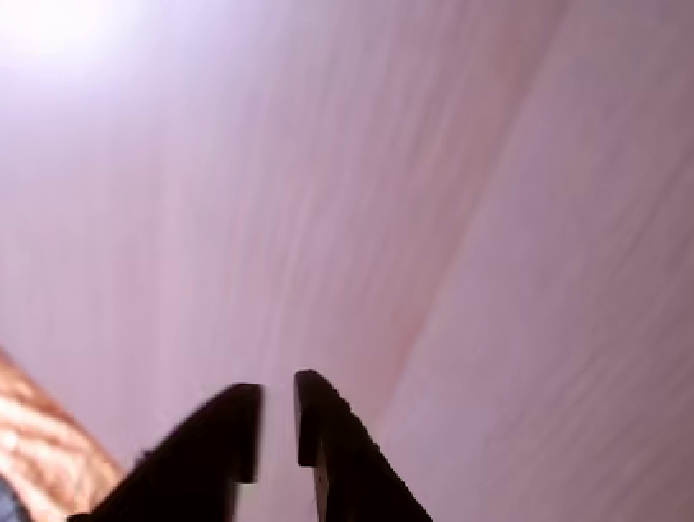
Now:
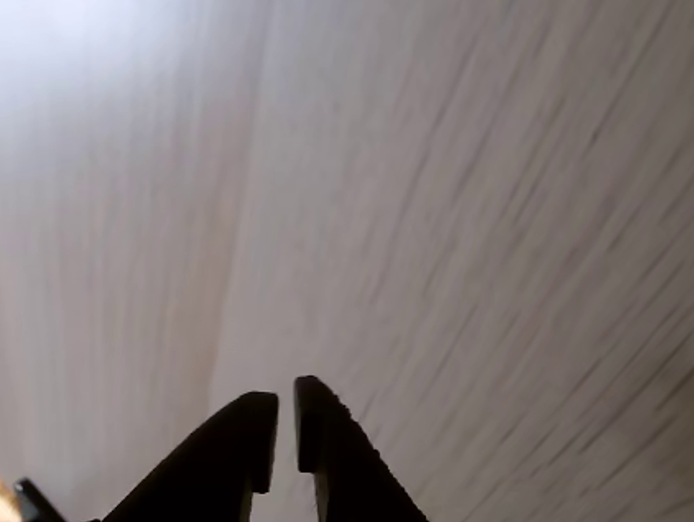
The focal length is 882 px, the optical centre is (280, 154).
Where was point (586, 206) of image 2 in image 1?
out of view
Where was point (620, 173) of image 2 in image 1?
out of view
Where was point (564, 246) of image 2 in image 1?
out of view
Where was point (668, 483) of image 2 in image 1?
out of view
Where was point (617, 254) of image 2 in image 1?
out of view
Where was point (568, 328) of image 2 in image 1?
out of view
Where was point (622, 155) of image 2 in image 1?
out of view
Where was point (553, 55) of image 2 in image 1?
out of view
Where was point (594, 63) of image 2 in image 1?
out of view
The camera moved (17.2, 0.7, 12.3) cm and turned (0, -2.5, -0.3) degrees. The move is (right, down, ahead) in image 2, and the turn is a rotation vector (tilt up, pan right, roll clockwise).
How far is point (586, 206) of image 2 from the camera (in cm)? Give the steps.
Match in image 1: out of view, so can't triangulate
Estimated depth ~ 21.3 cm
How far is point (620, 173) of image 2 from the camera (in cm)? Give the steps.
Match in image 1: out of view, so can't triangulate
Estimated depth ~ 20.3 cm
